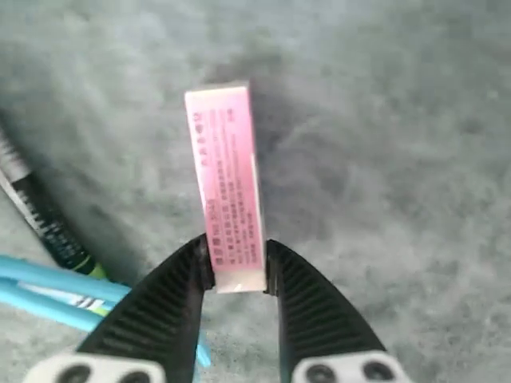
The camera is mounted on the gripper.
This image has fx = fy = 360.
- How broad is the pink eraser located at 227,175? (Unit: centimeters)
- 1.8 cm
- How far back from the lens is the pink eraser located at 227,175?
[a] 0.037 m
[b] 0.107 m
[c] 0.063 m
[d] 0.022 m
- b
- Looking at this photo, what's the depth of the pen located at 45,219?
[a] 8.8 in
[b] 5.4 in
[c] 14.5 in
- b
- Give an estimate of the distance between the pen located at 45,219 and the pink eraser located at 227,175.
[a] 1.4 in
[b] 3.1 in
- b
